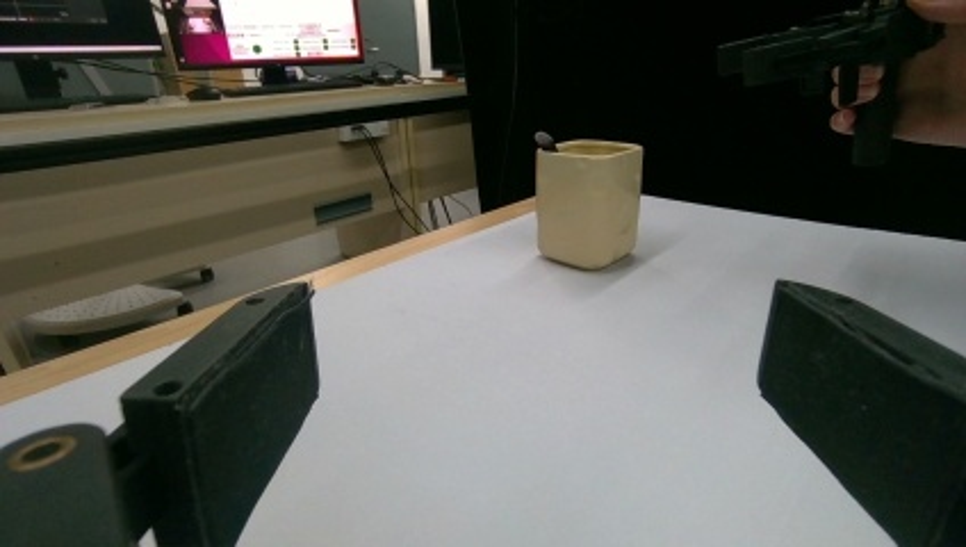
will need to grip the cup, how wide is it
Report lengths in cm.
9.7 cm

